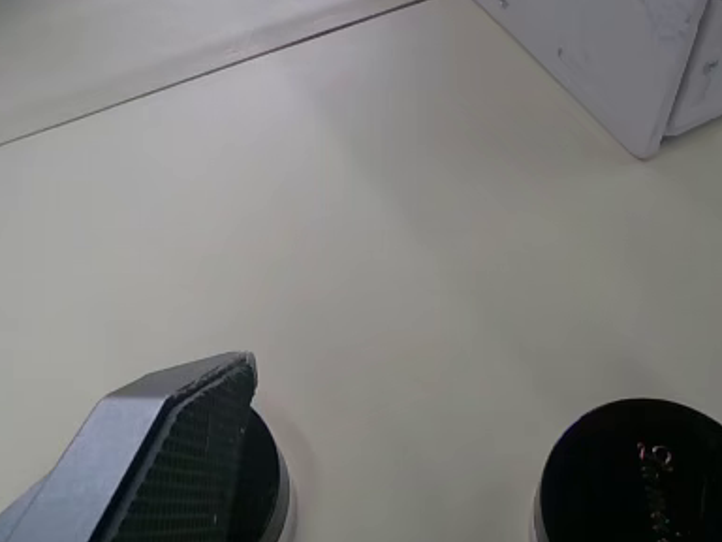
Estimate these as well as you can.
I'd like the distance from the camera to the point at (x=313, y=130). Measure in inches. 11 in
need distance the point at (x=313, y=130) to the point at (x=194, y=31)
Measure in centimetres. 8 cm
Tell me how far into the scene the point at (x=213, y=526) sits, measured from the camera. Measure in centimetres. 8 cm
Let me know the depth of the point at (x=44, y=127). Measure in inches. 11 in
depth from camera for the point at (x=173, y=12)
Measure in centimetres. 33 cm
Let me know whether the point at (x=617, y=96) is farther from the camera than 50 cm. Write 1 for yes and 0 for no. 0
